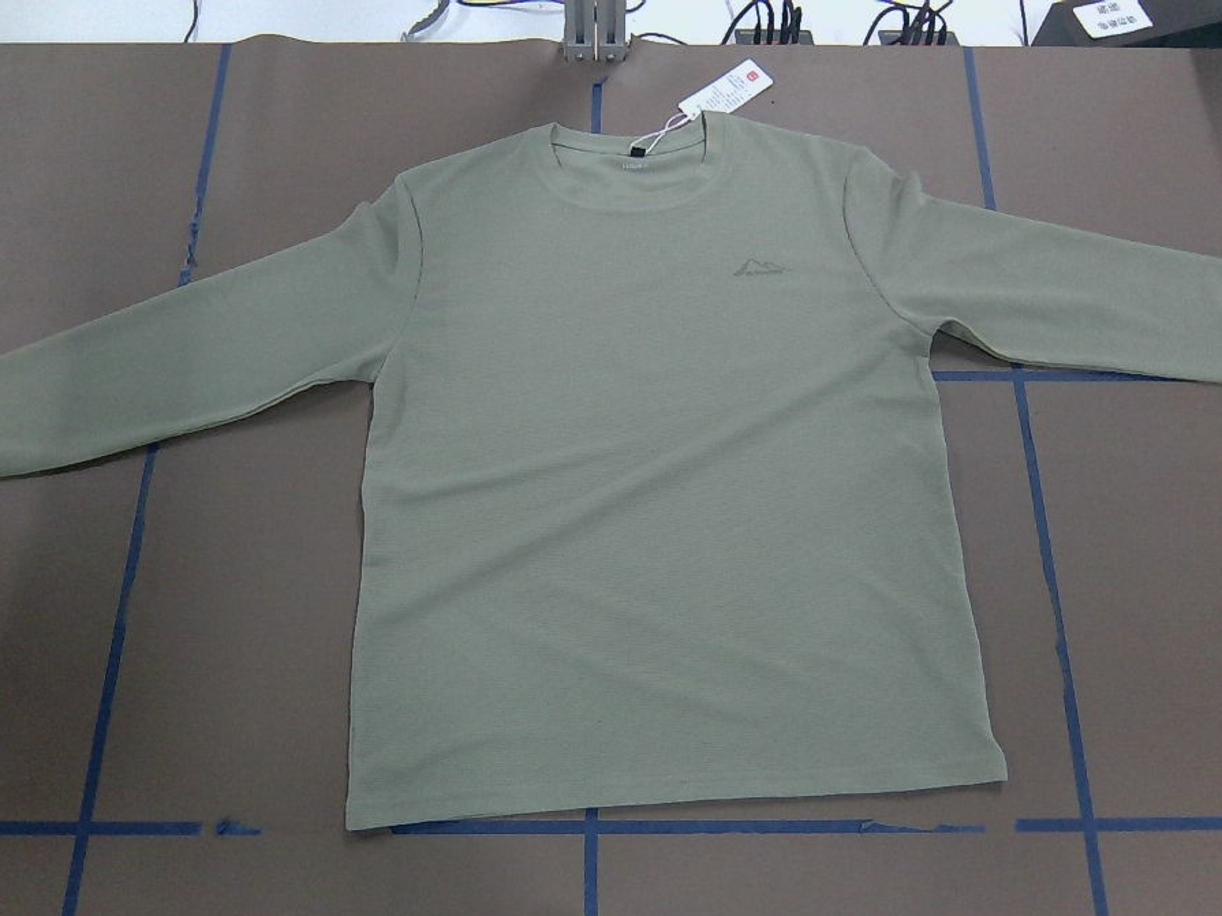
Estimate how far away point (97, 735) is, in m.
0.782
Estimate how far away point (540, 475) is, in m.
0.859
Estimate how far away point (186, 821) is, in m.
0.759
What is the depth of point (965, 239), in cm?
96.0
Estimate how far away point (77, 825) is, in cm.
75.7
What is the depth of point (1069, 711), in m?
0.793
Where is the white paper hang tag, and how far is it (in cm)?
(742, 85), 102.4 cm
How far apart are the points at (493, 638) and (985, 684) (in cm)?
41.4
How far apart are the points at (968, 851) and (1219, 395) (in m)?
0.494
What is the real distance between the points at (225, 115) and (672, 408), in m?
0.570
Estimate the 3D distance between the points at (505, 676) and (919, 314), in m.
0.513
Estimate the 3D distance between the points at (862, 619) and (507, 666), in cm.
30.5
